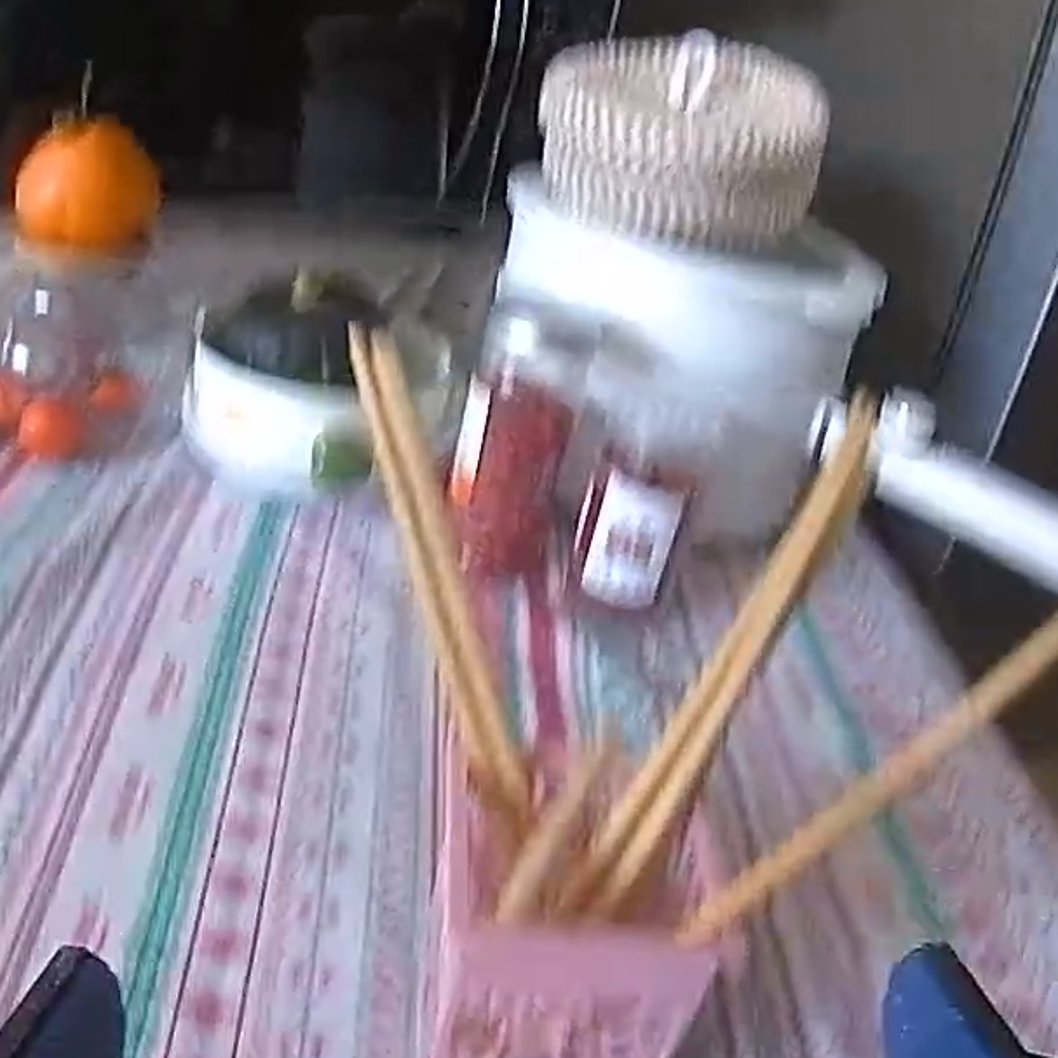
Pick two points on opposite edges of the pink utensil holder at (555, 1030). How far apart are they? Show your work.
True size ~ 7.5 cm
Opposite edges: (438, 938), (732, 958)
Size in pixels = sqrt((732 - 438)**2 + (958 - 938)**2) = 295 px
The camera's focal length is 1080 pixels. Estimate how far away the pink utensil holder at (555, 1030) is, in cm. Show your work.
Depth = focal length * true size / size in pixels = 1080 * 7.5 / 295 = 27.5 cm
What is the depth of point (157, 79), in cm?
57.3
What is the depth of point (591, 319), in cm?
52.9
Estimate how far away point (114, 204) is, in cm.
51.1
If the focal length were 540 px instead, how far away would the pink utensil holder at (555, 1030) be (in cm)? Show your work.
Depth = focal length * true size / size in pixels = 540 * 7.5 / 295 = 13.7 cm
